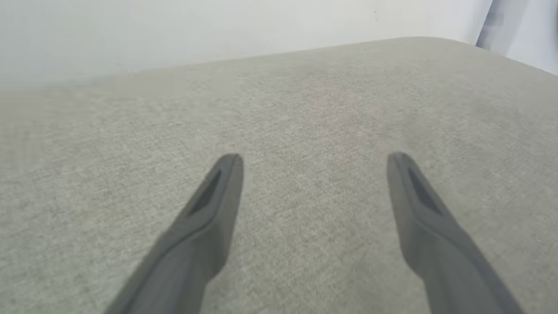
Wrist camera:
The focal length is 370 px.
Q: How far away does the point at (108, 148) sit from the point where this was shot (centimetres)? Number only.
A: 20.7
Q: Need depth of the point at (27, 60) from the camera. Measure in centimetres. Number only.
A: 42.9
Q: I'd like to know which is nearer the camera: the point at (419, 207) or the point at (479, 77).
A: point at (419, 207)
